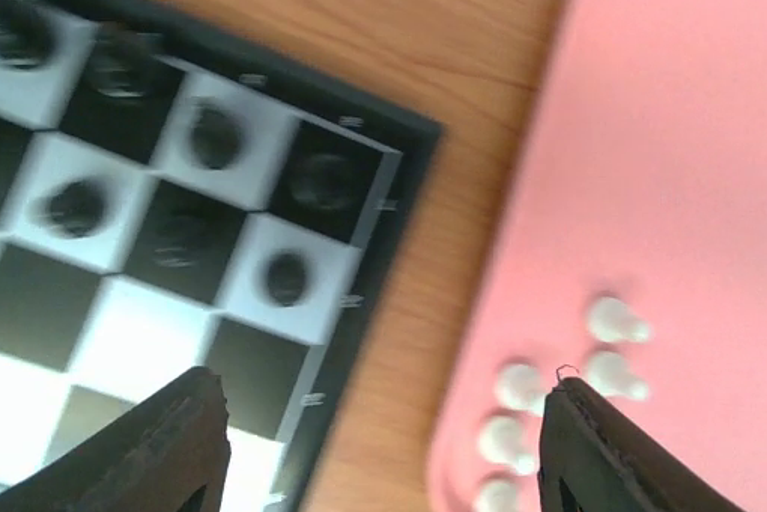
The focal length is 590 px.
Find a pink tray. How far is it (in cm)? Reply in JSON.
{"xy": [689, 184], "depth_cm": 21.6}
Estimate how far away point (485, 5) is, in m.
0.206
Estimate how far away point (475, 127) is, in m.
0.205
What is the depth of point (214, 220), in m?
0.173
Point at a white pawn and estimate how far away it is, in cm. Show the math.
Pixel: (609, 372)
Endpoints: (591, 356), (635, 399)
Apparent size = √((635 - 591)² + (399 - 356)²) = 62 px
Physical size ≈ 2.0 cm
Distance from the camera = focal length · physical size / apparent size = 590 · 2.0 / 62 = 19.0 cm
